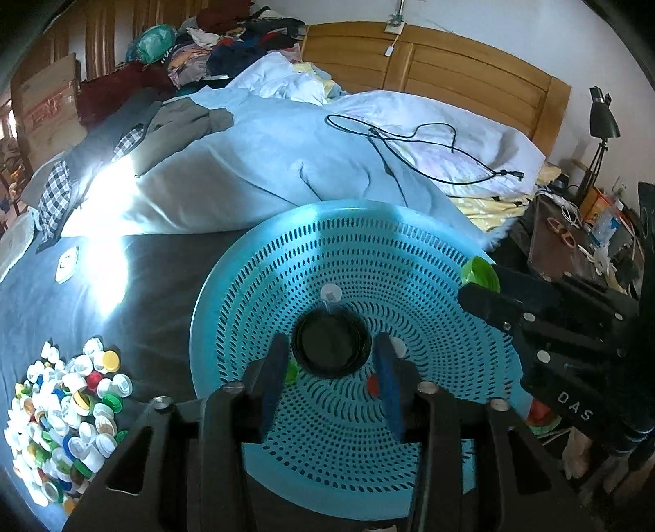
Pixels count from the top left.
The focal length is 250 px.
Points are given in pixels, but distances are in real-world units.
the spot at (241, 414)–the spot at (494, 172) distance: 65.3 cm
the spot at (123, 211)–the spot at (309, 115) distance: 50.8 cm
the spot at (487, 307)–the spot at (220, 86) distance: 152.4 cm
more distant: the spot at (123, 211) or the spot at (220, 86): The spot at (220, 86)
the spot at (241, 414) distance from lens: 7.1 cm
